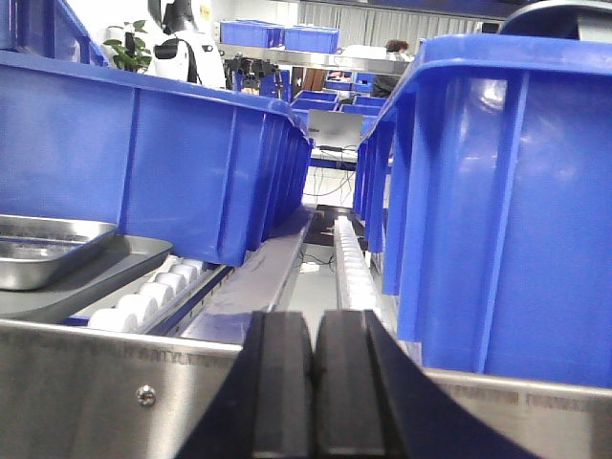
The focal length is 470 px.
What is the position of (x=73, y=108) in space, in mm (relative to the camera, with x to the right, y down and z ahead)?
(-224, -103, 462)

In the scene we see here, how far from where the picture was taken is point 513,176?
0.715ft

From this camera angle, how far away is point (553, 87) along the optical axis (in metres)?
0.213

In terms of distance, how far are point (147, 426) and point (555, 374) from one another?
194mm

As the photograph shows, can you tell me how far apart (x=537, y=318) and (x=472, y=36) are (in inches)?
5.34

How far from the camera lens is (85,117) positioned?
463 millimetres

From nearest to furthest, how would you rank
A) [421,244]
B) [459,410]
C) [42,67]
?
[459,410] < [421,244] < [42,67]

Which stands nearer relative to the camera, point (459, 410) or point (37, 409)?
point (459, 410)

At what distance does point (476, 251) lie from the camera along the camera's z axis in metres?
0.231

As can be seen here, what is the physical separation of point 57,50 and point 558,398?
3.317 ft

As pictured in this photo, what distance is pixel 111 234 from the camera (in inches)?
17.28

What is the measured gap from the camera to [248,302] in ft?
0.964

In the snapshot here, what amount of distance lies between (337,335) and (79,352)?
159mm

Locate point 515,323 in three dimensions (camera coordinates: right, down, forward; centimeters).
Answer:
(10.2, 5.3, 23.1)

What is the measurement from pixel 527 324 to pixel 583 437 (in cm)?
5.2

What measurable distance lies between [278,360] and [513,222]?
6.69 inches

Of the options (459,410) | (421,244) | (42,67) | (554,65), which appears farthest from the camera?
(42,67)

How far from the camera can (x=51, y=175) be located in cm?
47.7

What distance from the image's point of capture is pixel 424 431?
0.067 meters

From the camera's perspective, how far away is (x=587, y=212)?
0.728ft

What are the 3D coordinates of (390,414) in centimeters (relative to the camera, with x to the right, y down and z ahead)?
(1.3, 3.0, 7.2)

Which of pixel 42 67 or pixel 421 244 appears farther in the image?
pixel 42 67

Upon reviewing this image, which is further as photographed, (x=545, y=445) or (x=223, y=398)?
(x=545, y=445)
